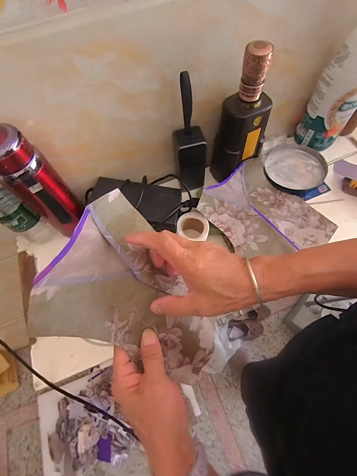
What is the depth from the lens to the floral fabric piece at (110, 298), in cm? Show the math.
Opposite edges: (33, 279), (214, 336)
Real size across the view ≈ 23.6 cm
Apparent size = √((214 − 33)² + (336 − 279)²) = 190 px
Focal length ≈ 230 px
Depth = focal length × real size ÷ apparent size = 230 × 23.6 ÷ 190 = 28.6 cm
